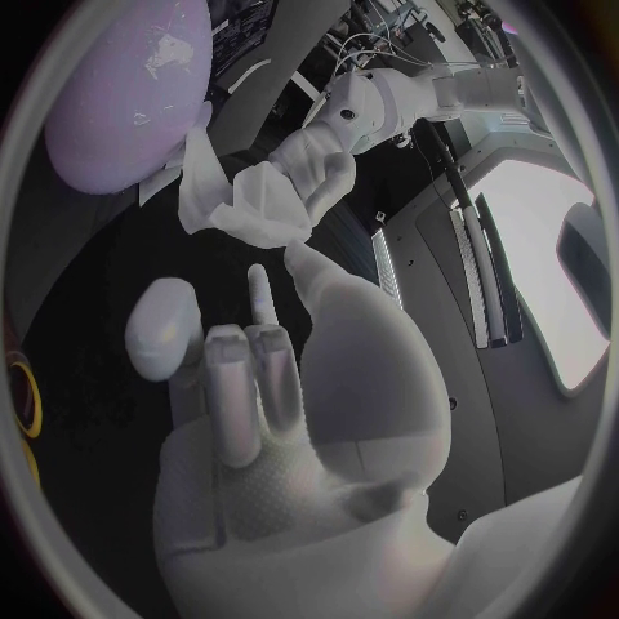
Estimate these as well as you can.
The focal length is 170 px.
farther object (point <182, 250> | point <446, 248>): Point <446, 248>
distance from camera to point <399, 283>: 2.02 m
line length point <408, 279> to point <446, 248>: 0.57 m
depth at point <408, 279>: 1.93 m
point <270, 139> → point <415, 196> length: 2.34 m
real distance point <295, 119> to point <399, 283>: 2.22 m
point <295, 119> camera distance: 1.82 m
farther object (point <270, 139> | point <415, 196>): Point <415, 196>
